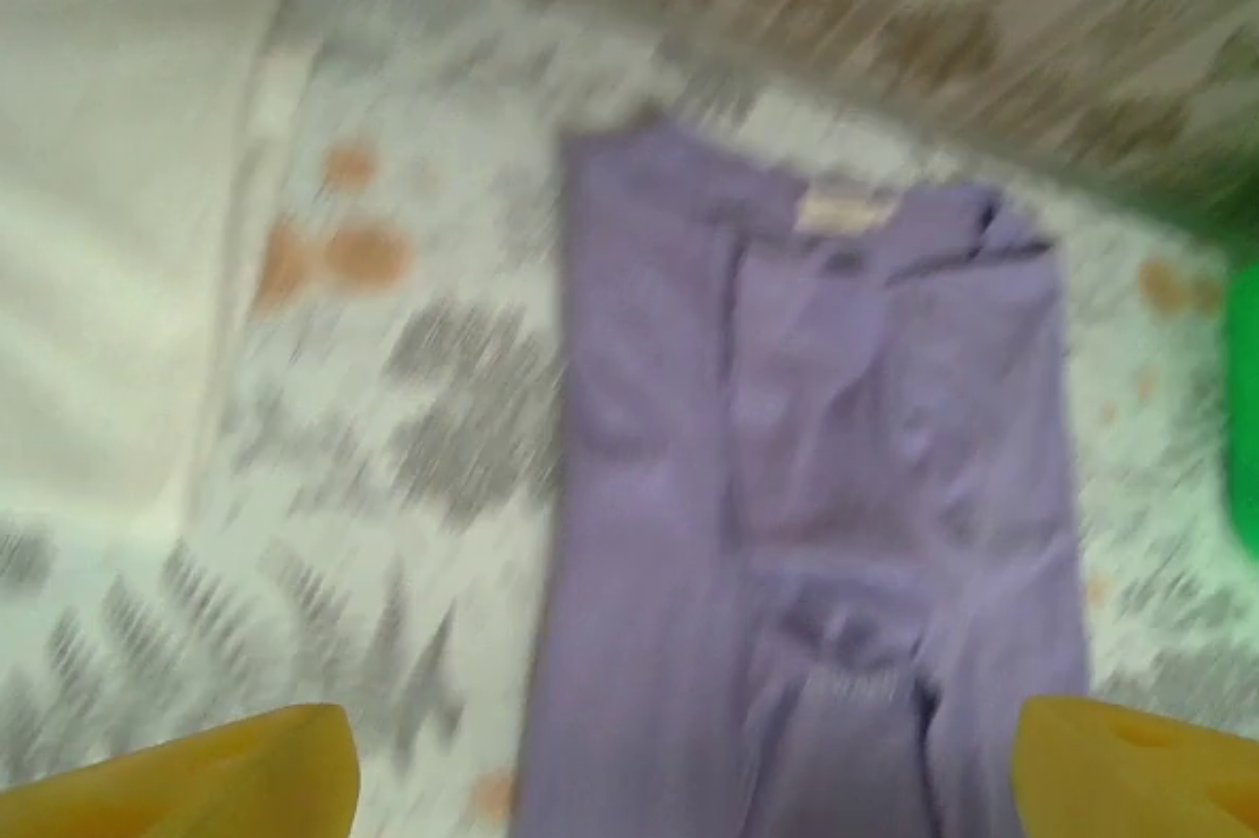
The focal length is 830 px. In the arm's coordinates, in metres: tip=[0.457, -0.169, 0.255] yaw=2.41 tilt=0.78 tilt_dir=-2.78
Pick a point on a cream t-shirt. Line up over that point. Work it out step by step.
Cream t-shirt: at (102, 221)
Going straight down, the gripper lands at: (421, 660)
Error right in the image ≈ -0.113 m
Error up in the image ≈ 0.144 m
Image right, in the arm's axes = (cos(yaw), sin(yaw)) = (cos(2.41), sin(2.41)) = (-0.744, 0.668)
Image up, in the arm's axes = (-sin(yaw), cos(yaw)) = (-0.668, -0.744)
Move = error right × image right + error up × image up = -0.113 × (-0.744, 0.668) + 0.144 × (-0.668, -0.744) = (-0.012, -0.183) m
Target = tip + move = (0.457, -0.169) + (-0.012, -0.183) = (0.445, -0.352) m
Length of the move = √((-0.012)² + (-0.183)²) = 0.183 m
Lined up to begin with (within 0.02 m)? 0.183 ≥ 0.02, so no
